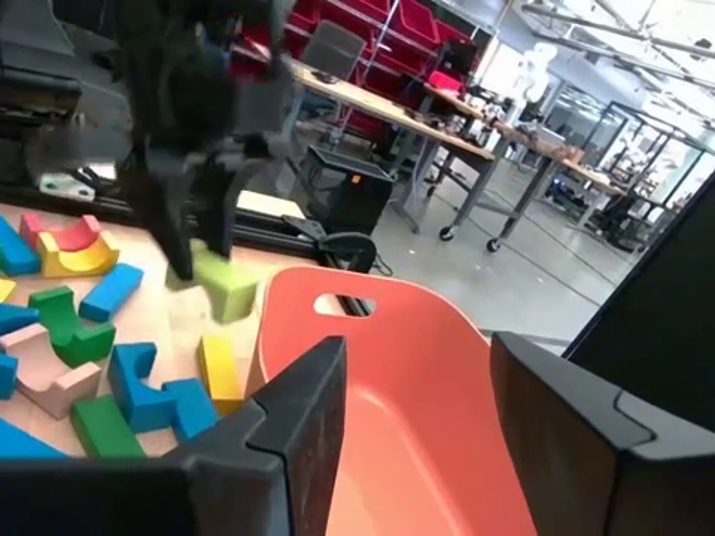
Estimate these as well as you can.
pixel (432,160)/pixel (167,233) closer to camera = pixel (167,233)
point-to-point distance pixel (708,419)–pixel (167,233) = 1.24 m
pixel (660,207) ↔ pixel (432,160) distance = 2.85 m
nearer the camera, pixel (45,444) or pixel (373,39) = pixel (45,444)
